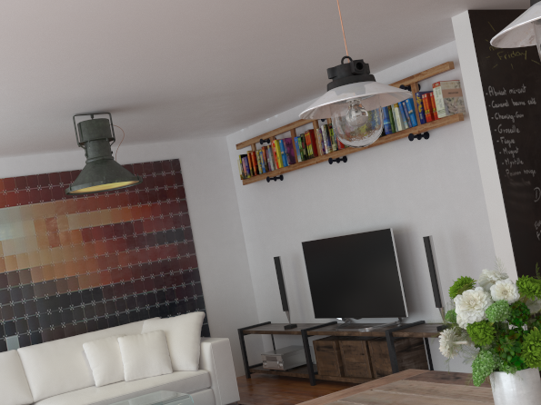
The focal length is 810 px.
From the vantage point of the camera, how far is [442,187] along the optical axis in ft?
19.8

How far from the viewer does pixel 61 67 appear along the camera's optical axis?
14.7ft

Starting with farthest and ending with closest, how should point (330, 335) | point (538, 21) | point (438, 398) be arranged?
point (330, 335) > point (438, 398) > point (538, 21)

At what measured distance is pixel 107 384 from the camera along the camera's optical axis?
650 centimetres

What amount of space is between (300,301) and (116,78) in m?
3.52

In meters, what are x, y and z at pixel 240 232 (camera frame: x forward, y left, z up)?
(8.52, 0.32, -0.31)

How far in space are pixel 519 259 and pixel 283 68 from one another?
204cm

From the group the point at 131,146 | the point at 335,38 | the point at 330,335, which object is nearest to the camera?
the point at 335,38

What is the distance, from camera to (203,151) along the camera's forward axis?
841 centimetres

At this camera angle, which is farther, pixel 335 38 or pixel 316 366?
pixel 316 366

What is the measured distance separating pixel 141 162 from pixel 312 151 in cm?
192

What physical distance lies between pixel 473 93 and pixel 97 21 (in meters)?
2.38

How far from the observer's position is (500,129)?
4.95m

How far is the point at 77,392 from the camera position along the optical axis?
633 centimetres

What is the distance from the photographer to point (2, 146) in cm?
668

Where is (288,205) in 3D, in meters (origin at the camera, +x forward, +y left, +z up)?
(7.76, -0.17, -0.03)

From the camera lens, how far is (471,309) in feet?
7.17

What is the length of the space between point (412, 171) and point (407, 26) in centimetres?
149

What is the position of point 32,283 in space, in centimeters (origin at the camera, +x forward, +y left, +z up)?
(727, 218, -74)

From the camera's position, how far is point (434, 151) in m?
6.07

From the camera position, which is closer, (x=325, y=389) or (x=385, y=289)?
(x=385, y=289)

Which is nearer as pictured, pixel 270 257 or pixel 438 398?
pixel 438 398

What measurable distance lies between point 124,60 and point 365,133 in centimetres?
237
